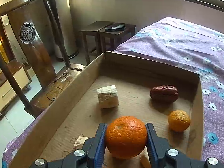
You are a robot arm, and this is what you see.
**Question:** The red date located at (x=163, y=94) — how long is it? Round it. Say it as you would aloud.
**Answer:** Five centimetres

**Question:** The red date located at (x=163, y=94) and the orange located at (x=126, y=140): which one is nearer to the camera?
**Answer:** The orange

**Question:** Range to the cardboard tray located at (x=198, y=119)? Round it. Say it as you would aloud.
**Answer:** Eighteen centimetres

